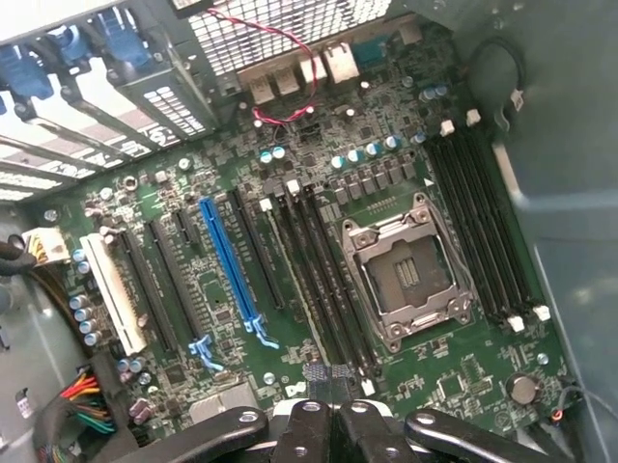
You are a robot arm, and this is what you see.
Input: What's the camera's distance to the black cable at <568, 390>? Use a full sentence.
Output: The camera sees the black cable at <568, 390> at a depth of 27.5 centimetres.
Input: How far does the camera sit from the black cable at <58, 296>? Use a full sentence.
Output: By my estimate, the black cable at <58, 296> is 26.2 centimetres from the camera.
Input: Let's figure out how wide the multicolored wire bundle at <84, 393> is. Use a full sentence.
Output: The physical width of the multicolored wire bundle at <84, 393> comes out to 1.8 centimetres.
